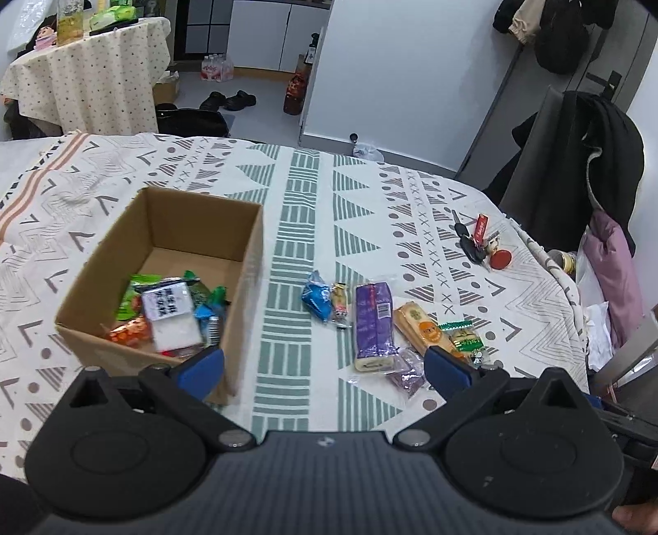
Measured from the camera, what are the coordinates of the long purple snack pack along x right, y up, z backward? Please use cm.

(5.9, -3.6, -36.4)

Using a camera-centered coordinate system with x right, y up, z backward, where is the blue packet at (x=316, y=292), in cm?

(-0.9, -2.2, -36.2)

